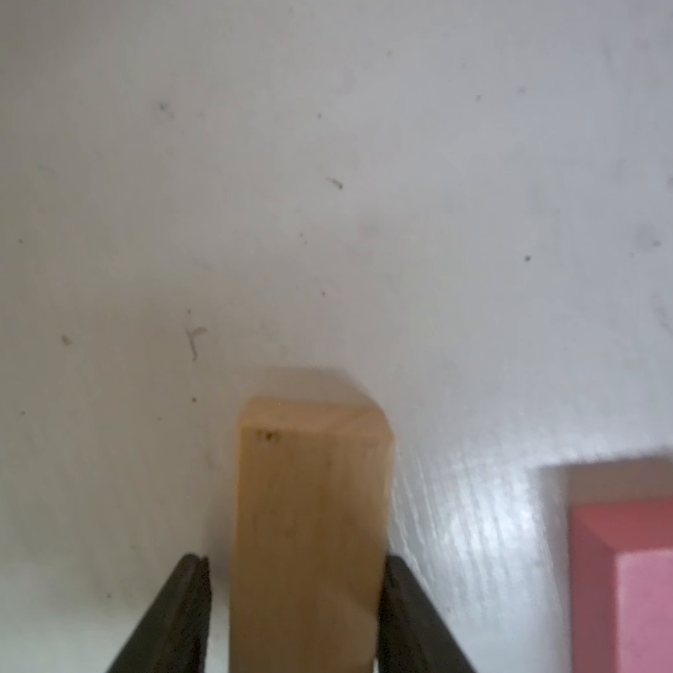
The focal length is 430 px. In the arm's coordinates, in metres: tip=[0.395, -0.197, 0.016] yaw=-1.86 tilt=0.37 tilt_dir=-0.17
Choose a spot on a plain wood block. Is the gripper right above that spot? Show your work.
Plain wood block: pixel (309, 518)
Where the gripper would land: (294, 577)
Error right in the picture ~ 0.004 m
Error up in the picture ~ 0.022 m
Picture right, in the arm's axes = (cos(yaw), sin(yaw)) = (cos(-1.86), sin(-1.86)) = (-0.285, -0.958)
Picture up, in the arm's axes = (-sin(yaw), cos(yaw)) = (0.958, -0.285)
Move = error right * picture right + error up * picture up = 0.004 * (-0.285, -0.958) + 0.022 * (0.958, -0.285) = (0.020, -0.010) m
Goal = tip + move = (0.395, -0.197) + (0.020, -0.010) = (0.415, -0.207) m
Length of the move = sqrt(0.020**2 + (-0.010)**2) = 0.022 m
Lined up (within 0.02 m)? 0.022 >= 0.02, so no
